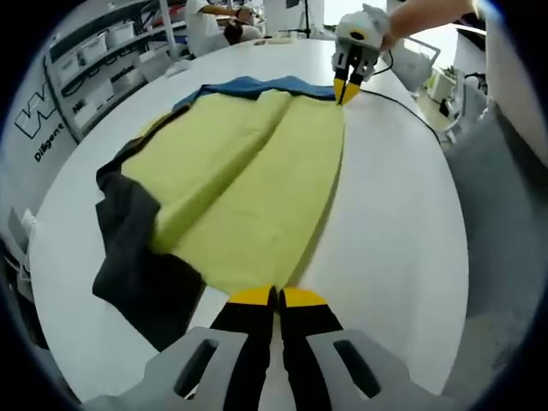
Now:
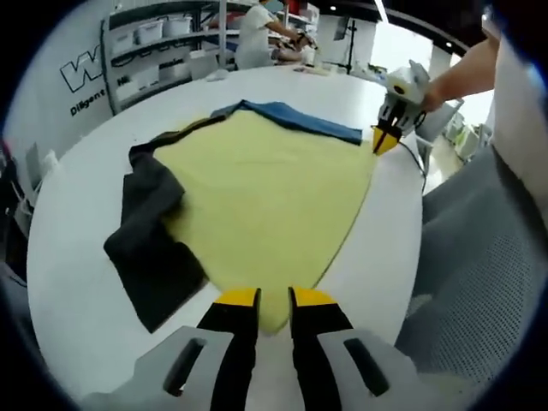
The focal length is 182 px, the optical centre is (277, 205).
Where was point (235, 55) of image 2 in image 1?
[188, 45]
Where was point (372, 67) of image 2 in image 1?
[328, 27]
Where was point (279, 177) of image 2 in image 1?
[315, 165]
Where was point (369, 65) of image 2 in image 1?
[325, 26]
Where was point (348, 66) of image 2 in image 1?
[306, 30]
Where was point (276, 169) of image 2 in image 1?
[305, 155]
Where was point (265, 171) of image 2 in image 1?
[294, 161]
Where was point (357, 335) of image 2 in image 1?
on the gripper
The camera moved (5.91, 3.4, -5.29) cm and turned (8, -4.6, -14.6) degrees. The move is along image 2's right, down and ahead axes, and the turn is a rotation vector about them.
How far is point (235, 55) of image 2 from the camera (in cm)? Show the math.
In image 1: (188, 45)
Lens distortion: too large to triangulate
Depth by eye: about 106.9 cm
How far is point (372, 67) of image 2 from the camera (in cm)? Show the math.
In image 1: (328, 27)
Lens distortion: too large to triangulate
Depth by eye: about 252.0 cm
